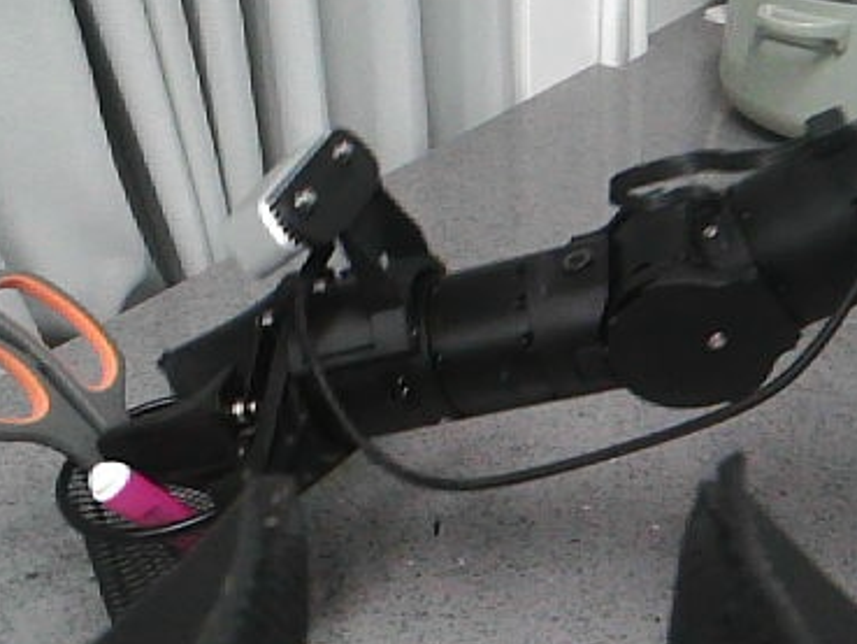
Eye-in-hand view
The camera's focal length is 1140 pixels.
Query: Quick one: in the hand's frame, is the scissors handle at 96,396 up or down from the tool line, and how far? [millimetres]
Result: Move the gripper 149 mm down.
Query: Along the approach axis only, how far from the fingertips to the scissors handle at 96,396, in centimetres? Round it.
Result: Approx. 31 cm.
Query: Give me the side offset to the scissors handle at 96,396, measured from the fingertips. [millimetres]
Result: About 155 mm left, I think.
